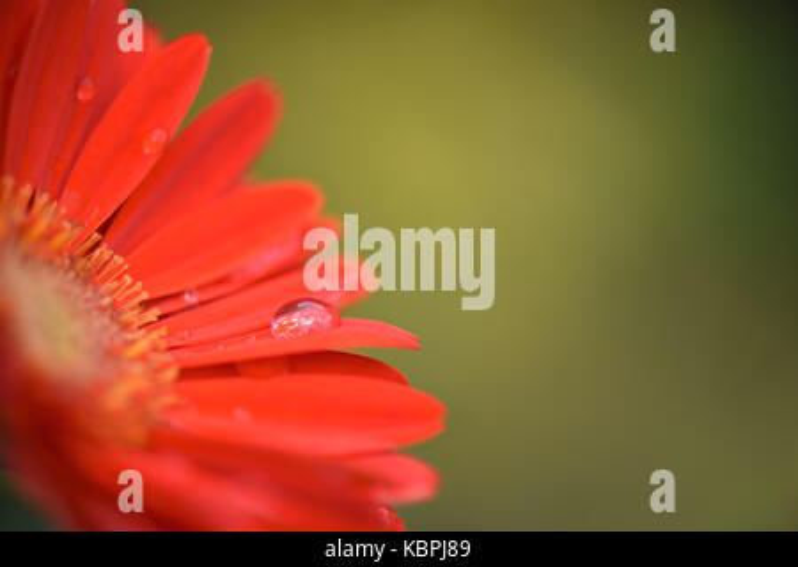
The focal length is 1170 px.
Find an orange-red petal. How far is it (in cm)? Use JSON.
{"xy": [305, 411], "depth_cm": 9.7}
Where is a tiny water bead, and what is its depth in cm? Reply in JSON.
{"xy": [304, 319], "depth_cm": 10.7}
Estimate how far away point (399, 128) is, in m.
0.14
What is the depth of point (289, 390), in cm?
9.9
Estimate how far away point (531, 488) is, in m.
0.14
